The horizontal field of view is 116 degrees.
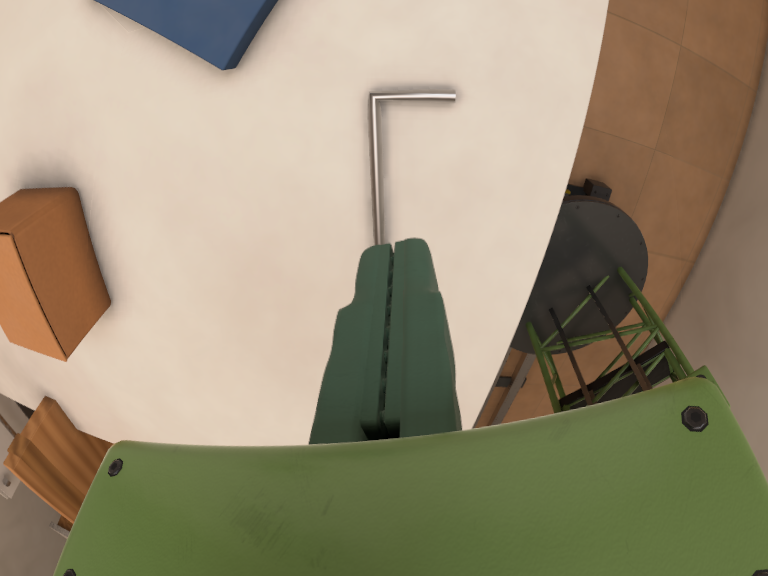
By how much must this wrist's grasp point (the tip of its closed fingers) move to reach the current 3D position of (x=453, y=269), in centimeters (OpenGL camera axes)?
(5.6, -0.1, -18.9)

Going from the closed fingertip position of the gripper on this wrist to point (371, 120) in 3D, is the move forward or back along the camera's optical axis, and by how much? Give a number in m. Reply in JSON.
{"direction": "forward", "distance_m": 0.109}

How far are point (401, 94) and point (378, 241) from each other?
12.1 cm

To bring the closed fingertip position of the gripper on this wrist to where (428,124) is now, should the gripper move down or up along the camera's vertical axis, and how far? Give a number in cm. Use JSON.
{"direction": "up", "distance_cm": 10.4}

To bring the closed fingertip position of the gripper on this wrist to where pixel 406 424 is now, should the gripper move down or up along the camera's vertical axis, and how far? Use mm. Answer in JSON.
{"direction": "down", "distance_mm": 41}

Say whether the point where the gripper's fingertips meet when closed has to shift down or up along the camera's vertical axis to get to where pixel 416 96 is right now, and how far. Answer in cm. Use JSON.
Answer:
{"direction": "up", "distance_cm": 11.7}

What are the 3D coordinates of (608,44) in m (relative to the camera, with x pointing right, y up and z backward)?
(0.610, 0.661, -0.751)

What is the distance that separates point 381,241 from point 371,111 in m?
0.107

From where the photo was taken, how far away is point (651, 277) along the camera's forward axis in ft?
3.825

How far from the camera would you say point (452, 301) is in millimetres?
355

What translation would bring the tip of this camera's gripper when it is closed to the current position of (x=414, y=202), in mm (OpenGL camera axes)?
(18, 52, -155)

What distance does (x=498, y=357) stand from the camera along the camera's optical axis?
39.6 centimetres

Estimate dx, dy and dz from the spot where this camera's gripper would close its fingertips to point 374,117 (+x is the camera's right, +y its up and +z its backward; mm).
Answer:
(-13, 105, -107)

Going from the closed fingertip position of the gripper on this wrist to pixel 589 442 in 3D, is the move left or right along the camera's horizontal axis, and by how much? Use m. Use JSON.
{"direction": "right", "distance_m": 0.019}

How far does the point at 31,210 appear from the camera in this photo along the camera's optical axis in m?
0.245

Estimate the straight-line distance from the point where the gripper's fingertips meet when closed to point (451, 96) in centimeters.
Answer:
15.6

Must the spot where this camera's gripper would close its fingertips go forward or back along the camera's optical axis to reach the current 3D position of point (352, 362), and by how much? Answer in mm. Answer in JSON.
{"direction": "back", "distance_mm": 64}

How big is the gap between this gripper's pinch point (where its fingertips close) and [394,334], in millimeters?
65

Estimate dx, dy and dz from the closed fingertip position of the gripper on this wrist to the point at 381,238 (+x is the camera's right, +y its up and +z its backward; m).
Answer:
(-0.009, 0.023, -0.165)
